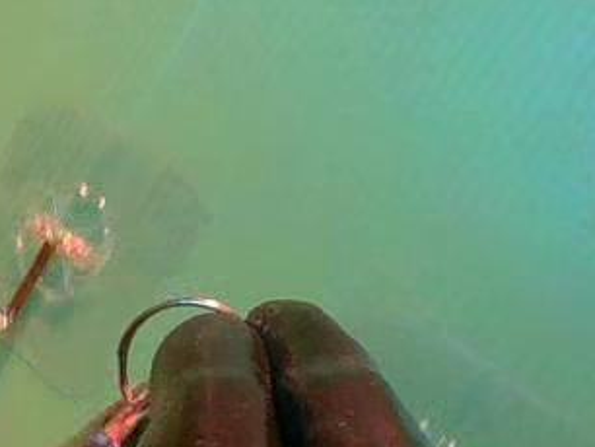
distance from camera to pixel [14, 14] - 17 cm
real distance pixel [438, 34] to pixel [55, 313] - 9 cm
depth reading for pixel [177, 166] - 15 cm
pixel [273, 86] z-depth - 15 cm
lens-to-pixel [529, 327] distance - 13 cm
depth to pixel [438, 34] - 14 cm
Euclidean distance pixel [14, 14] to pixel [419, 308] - 11 cm
